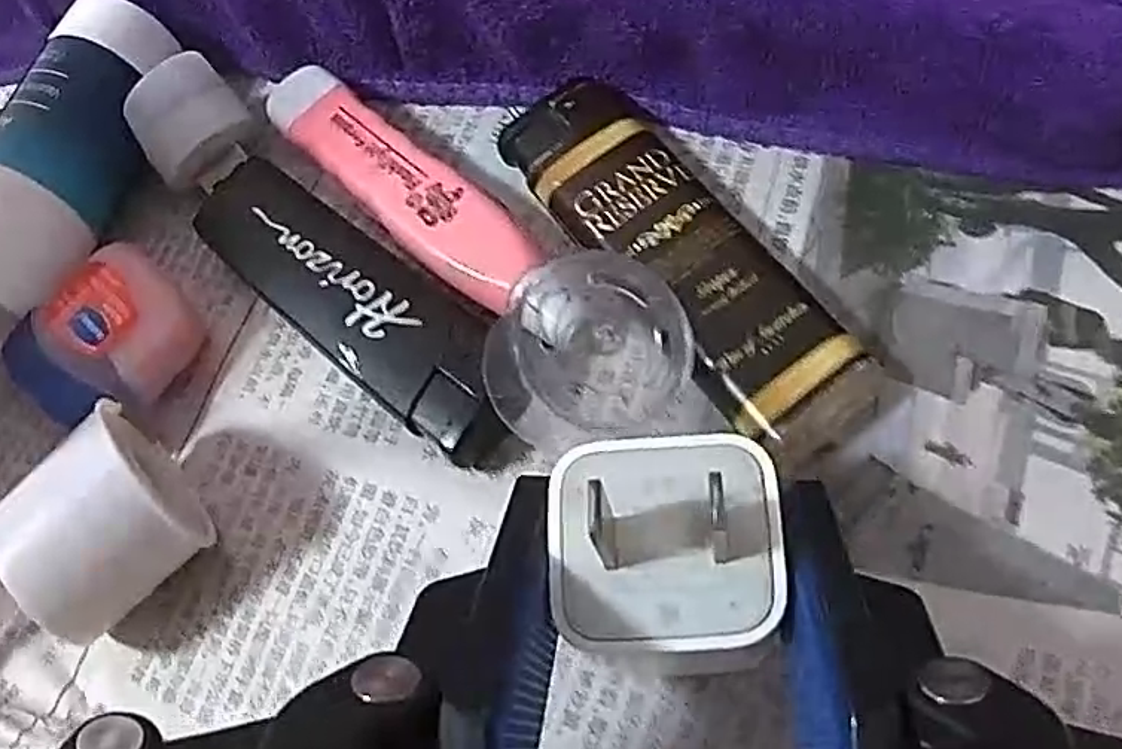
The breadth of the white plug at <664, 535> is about 26 millimetres.
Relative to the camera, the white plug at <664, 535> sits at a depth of 100 millimetres.
